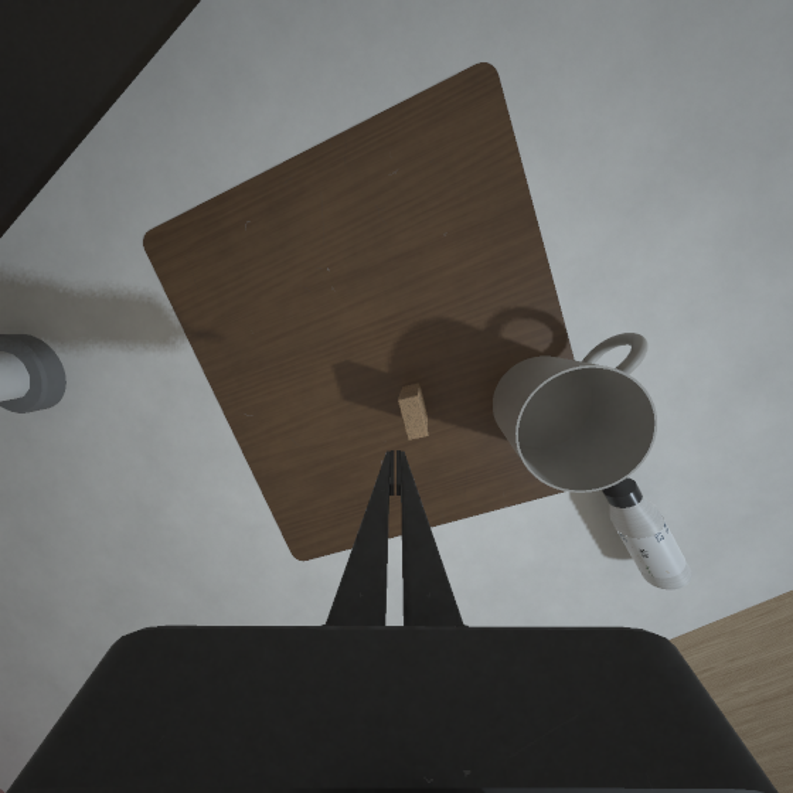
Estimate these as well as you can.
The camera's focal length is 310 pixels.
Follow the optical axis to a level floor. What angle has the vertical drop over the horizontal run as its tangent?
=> 77°
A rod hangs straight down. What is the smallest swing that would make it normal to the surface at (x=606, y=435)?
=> 89°
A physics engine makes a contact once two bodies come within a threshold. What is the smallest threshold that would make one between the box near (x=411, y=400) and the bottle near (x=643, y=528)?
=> 18.9 centimetres
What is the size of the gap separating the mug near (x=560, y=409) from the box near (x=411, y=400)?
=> 6.7 centimetres
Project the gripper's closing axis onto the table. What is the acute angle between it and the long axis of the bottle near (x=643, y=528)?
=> 57°
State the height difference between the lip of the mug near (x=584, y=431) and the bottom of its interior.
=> 8.5 centimetres
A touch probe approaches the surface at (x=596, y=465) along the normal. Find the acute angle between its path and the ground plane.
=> 1°
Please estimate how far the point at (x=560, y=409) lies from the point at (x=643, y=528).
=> 13.2 centimetres
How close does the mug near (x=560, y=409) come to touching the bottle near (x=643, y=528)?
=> 5.8 centimetres
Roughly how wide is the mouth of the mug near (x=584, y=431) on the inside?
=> 9.5 centimetres
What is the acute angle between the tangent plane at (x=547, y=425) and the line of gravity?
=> 90°
